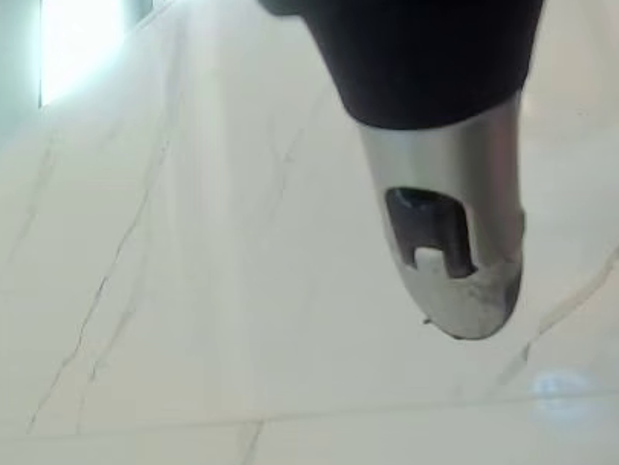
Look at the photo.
Prompt: Find the distance between point (482, 193) and point (488, 326).
A. 15 millimetres
B. 4 millimetres
C. 32 millimetres
D. 7 millimetres
Response: C.

Prompt: For point (450, 170) and point (488, 326), which is farther from the camera?
A. point (488, 326)
B. point (450, 170)
Response: A.

Prompt: What depth would a depth sensor at the camera report for point (450, 253)?
A. 145 millimetres
B. 74 millimetres
Response: B.

